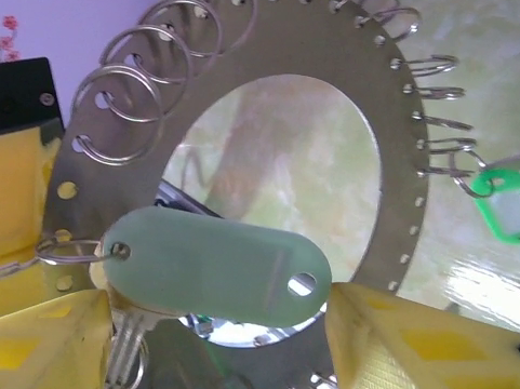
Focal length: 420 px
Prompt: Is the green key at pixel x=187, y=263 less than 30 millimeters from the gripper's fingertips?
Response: yep

